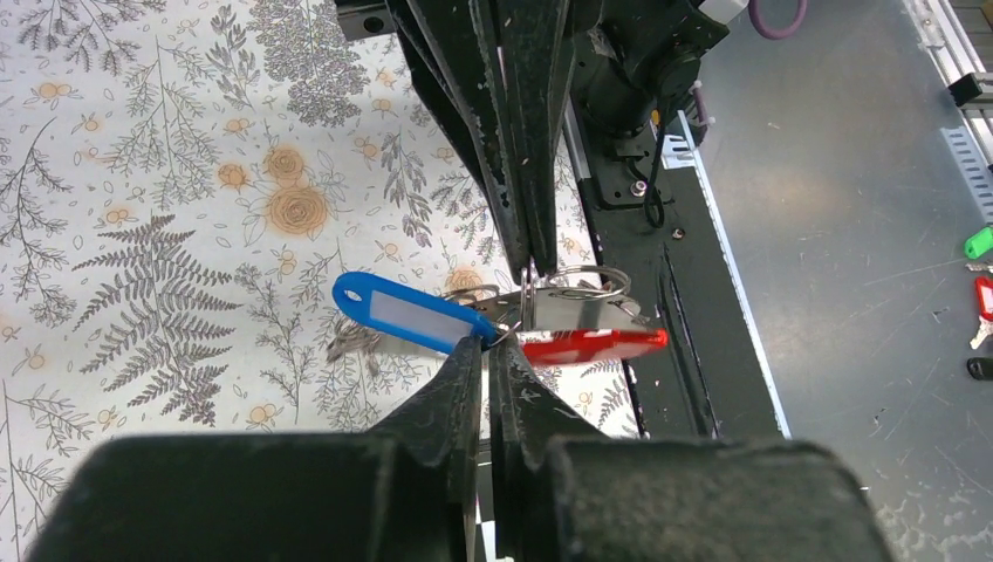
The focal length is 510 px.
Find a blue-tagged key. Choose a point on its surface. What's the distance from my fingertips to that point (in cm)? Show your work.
Where the fingertips would meet: at (491, 350), depth ≈ 14.9 cm
Blue-tagged key: at (411, 315), depth ≈ 15.4 cm
Ahead = object depth − fingertip depth = 15.4 − 14.9 = 0.5 cm
Right of the fingertips ≈ -2.4 cm
Down from the fingertips ≈ -1.0 cm
Total distance = √(ahead² + right² + down²) = √(0.5² + (-2.4)² + (-1.0)²) = 2.6 cm
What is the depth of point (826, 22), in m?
0.594
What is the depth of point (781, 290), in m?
0.457
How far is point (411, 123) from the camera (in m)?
0.432
